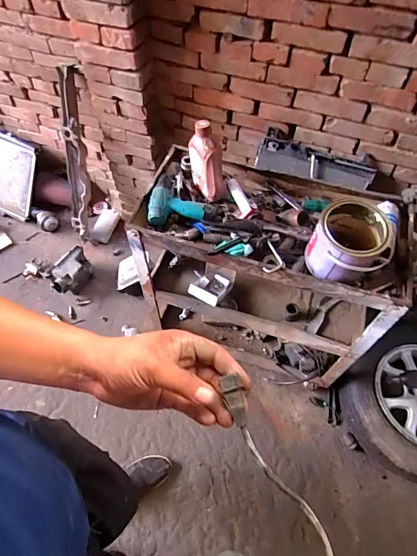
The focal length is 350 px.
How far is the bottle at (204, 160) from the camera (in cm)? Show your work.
Opposite edges: (200, 119), (212, 202)
Real span: about 23.9 cm
Span in the image = sqrt((212 - 200)^2 + (202 - 119)^2) = 84 px
Distance from the camera = focal length * real span / span in the image = 350 * 23.9 / 84 = 99.6 cm
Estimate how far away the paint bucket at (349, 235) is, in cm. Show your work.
Opposite edges: (305, 247), (395, 247)
Real span: about 21.9 cm
Span in the image = 395 - 305 = 90 px
Distance from the camera = focal length * real span / span in the image = 350 * 21.9 / 90 = 85.2 cm
